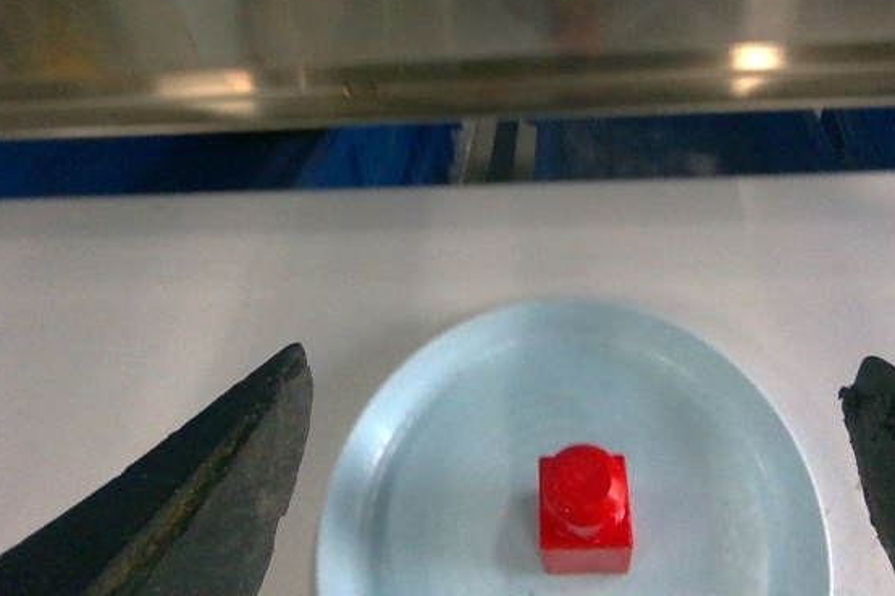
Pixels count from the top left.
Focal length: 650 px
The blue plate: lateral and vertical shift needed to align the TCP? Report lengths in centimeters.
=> Left by 3.4cm / down by 14.5cm
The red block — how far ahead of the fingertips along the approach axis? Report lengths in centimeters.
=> 5.0cm
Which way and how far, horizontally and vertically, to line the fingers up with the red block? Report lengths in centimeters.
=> Right by 1.1cm / down by 10.5cm
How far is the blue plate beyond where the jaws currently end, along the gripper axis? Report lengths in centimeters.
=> 9.6cm
